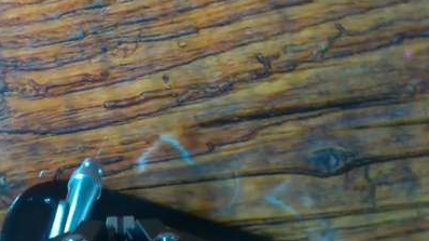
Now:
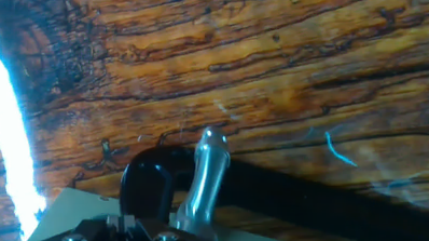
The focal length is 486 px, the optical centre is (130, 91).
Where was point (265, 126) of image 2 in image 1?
[156, 163]
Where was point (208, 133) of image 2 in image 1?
[86, 164]
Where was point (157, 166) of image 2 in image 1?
[47, 200]
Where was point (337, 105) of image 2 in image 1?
[221, 143]
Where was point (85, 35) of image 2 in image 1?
out of view
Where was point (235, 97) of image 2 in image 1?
[129, 134]
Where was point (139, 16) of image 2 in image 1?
[39, 53]
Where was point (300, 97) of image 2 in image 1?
[187, 135]
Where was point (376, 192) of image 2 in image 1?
[259, 230]
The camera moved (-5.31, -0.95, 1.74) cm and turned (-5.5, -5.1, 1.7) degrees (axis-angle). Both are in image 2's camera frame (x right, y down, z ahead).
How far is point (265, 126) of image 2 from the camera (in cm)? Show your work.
Same point in image 1: (156, 163)
Lens distortion: small
Without the rotation = (156, 163) rotated by (5.5, 5.1, -1.7) degrees = (201, 115)
Parallax in x = 201 − 265 = -64 px
Pixels from centre = 201 − 130 = 71 px
Depth = (focal length × move right − pixels from centre × move ahead) ÷ parallax = (486 × (-5.31) − 71 × 1.74) ÷ (-64) = (-2580.66 − 123.54) ÷ (-64) = -2704.2 ÷ (-64) = 42.3 cm
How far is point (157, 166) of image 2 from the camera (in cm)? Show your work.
Same point in image 1: (47, 200)
Lens distortion: small
Without the rotation = (47, 200) rotated by (5.5, 5.1, -1.7) degrees = (94, 153)
Parallax in x = 94 − 157 = -63 px
Pixels from centre = 94 − 130 = -36 px
Depth = (focal length × move right − pixels from centre × move ahead) ÷ parallax = (486 × (-5.31) − (-36) × 1.74) ÷ (-63) = (-2580.66 − (-62.64)) ÷ (-63) = -2518.02 ÷ (-63) = 40.0 cm
